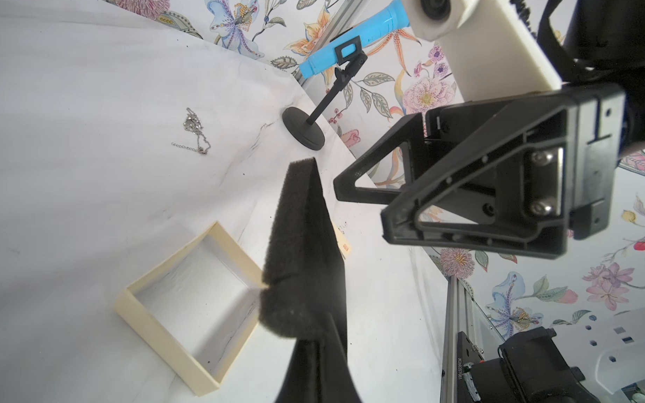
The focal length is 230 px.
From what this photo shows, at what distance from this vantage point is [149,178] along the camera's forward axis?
8.95 inches

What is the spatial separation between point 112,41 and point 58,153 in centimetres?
19.9

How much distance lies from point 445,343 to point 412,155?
1.375 ft

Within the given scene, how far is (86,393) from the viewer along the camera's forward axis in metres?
0.134

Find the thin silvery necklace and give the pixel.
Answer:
[195, 131]

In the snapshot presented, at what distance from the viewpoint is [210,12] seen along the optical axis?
445 mm

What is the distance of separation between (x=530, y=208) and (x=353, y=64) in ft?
1.382

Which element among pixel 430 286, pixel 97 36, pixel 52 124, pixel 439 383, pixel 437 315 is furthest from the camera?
pixel 430 286

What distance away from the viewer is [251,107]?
17.16 inches

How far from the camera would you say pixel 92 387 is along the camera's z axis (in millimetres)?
136

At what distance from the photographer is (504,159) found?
9.1 cm

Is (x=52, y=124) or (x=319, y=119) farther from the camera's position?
(x=319, y=119)

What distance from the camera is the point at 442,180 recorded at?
0.313 ft

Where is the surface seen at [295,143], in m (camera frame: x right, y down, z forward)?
(-0.056, -0.111, 0.474)

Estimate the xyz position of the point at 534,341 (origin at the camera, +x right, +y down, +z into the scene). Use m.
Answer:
(0.300, 0.185, 0.345)

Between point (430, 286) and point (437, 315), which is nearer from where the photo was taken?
point (437, 315)

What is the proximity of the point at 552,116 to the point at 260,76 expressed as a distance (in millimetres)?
573

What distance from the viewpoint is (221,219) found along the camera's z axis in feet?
0.845
